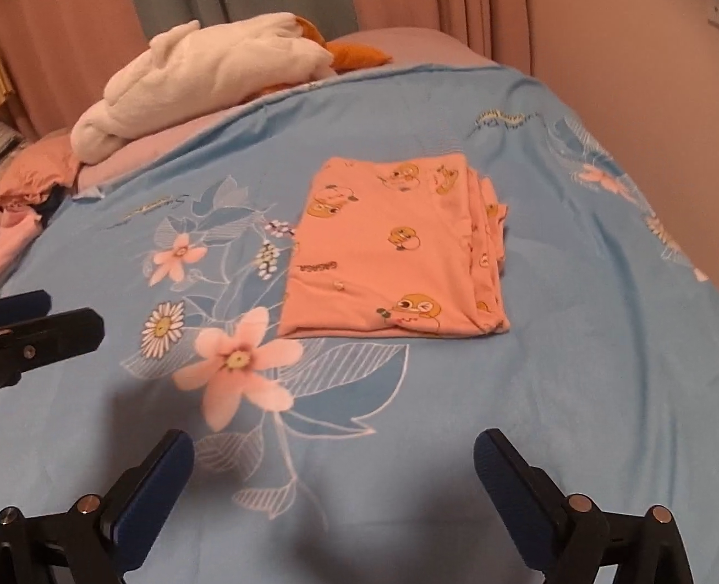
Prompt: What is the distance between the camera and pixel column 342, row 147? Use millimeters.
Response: 471 millimeters.

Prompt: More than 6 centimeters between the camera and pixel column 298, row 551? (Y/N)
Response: Y.

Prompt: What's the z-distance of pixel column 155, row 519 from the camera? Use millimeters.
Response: 62 millimeters.

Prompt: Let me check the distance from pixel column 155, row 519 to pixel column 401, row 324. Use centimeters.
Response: 19.9 centimeters.

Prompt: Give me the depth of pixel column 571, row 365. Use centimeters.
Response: 20.9 centimeters.

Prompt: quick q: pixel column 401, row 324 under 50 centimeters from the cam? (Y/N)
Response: Y.

